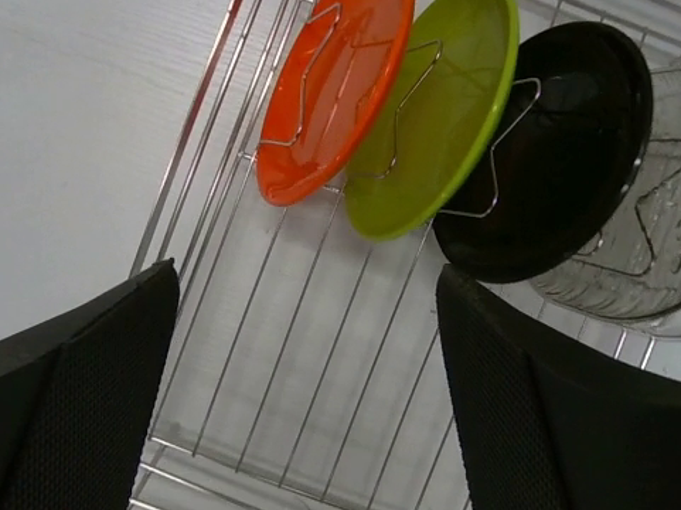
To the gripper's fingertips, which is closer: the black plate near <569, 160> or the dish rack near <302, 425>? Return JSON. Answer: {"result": "black plate"}
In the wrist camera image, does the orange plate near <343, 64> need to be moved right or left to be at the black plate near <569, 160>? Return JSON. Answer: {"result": "right"}
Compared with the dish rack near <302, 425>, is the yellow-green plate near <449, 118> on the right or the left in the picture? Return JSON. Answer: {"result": "right"}
